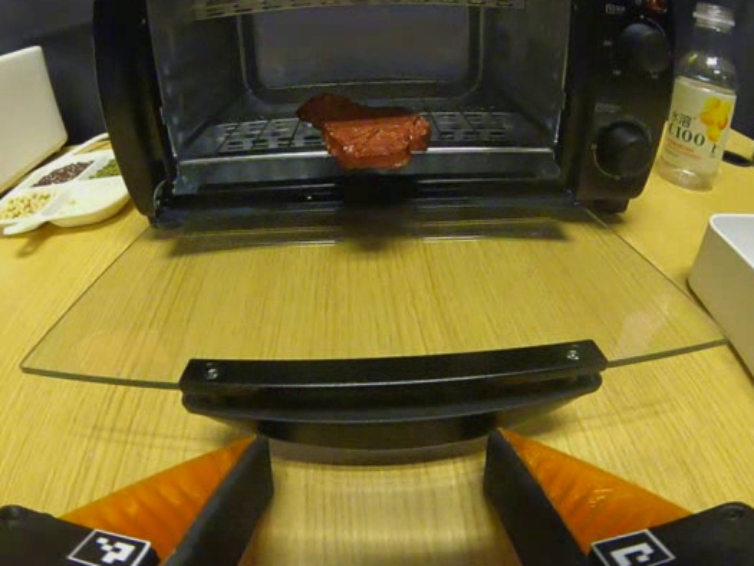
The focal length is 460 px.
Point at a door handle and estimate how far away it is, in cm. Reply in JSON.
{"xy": [391, 379], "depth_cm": 13.3}
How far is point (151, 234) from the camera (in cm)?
29.1
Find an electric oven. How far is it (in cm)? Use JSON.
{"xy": [391, 78], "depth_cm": 43.8}
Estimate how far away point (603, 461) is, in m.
0.14
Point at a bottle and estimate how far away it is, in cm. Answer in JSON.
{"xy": [701, 102], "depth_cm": 29.7}
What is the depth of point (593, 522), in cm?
8.3
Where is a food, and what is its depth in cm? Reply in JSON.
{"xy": [365, 132], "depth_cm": 26.1}
